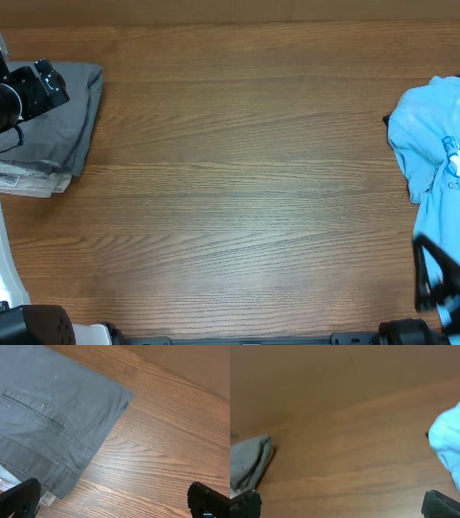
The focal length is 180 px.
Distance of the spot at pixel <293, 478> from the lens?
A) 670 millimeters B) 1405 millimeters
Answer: A)
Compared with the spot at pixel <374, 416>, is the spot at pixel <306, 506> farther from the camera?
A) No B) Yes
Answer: A)
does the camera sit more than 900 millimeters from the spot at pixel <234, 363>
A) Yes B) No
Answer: B)
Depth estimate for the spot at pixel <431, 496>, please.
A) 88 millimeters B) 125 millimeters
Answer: A)
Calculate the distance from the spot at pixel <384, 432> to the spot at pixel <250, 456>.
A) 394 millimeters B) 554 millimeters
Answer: B)
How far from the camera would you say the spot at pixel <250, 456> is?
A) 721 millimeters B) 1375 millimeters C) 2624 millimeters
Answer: A)
